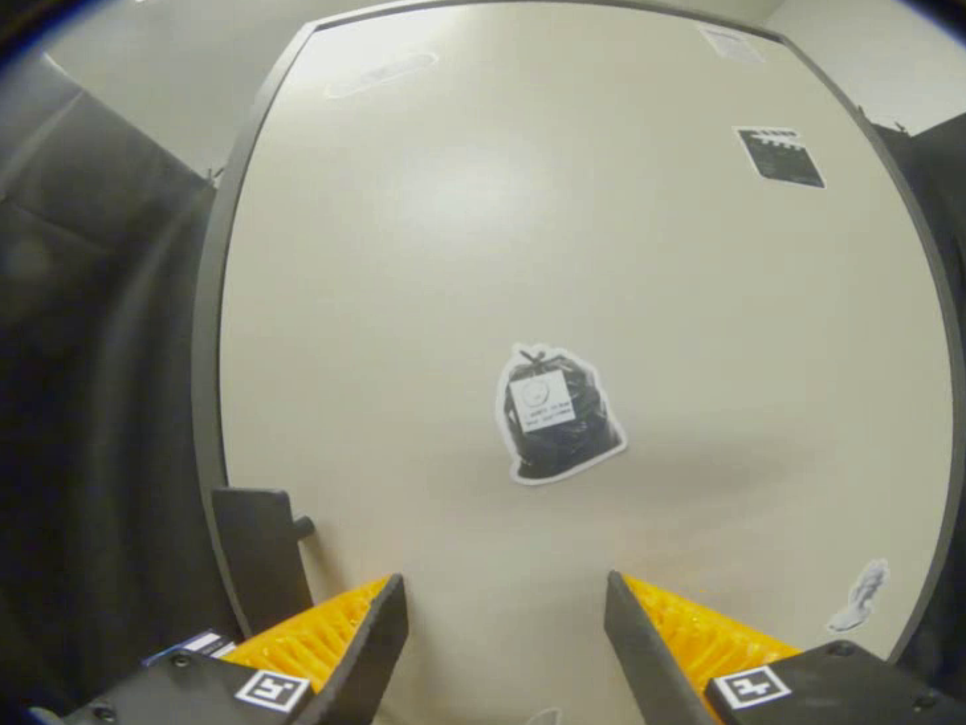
1. Can I get the width of the black rubbish bag?
A) 0.057 metres
B) 0.034 metres
B
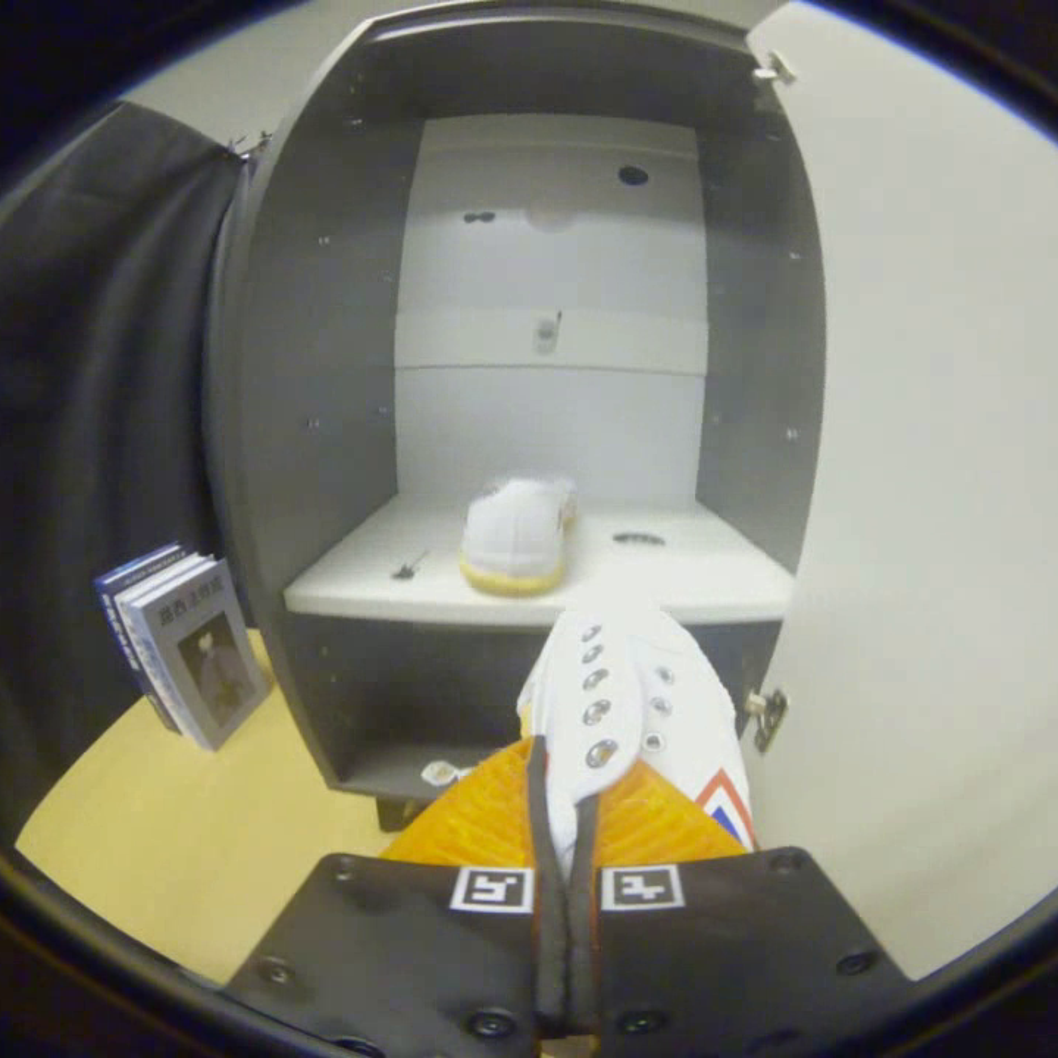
2. Can I get the width of the white shoe near [517, 523]?
A) 0.056 metres
B) 0.116 metres
A
